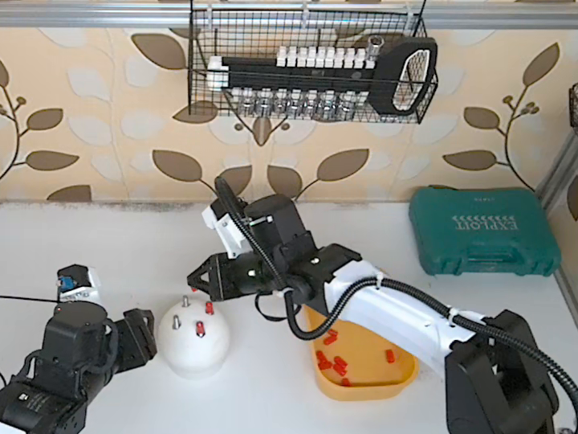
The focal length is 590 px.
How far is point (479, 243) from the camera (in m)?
1.104
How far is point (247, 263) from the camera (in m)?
0.808
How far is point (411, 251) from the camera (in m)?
1.154
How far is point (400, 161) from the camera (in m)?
1.190
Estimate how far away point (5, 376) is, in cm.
64.7
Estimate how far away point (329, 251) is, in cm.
72.5
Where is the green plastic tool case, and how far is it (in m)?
(459, 231), 1.125 m
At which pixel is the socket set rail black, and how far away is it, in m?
(396, 76), 0.856 m
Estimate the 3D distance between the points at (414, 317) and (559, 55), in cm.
69.2
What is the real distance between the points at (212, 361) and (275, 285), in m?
0.234
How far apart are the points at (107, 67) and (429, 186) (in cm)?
68.6
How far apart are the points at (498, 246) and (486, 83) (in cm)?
29.5
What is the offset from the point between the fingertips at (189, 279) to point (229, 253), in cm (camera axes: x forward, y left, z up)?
-8.4, -6.2, 3.8
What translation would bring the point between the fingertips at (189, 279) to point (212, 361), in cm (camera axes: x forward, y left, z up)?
1.2, -3.6, -12.8
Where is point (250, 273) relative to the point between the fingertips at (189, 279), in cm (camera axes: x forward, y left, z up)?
-11.1, -9.0, 1.1
